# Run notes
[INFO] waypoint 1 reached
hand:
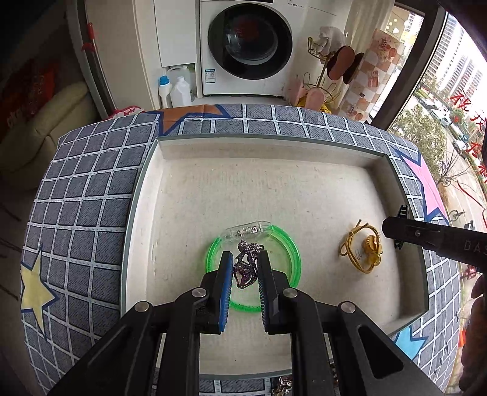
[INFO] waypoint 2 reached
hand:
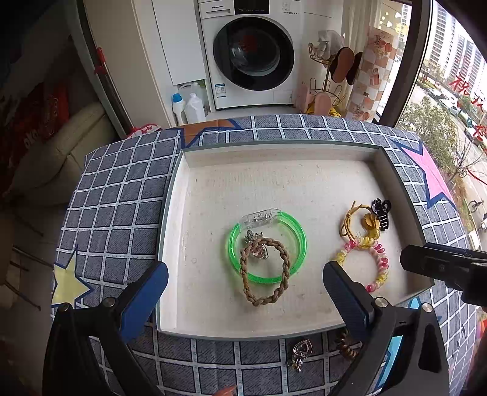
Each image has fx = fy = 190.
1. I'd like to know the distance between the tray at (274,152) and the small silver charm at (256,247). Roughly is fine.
About 131 millimeters.
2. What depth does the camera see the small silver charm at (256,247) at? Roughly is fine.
170 millimeters, roughly.
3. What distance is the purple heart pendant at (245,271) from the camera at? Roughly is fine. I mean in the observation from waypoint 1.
Approximately 125 millimeters.
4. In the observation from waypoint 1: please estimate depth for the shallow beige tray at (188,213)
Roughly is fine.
That's 175 millimeters.
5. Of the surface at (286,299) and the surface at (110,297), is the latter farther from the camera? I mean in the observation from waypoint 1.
Yes.
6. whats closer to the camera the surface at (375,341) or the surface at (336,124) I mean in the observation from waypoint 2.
The surface at (375,341) is nearer the lens.
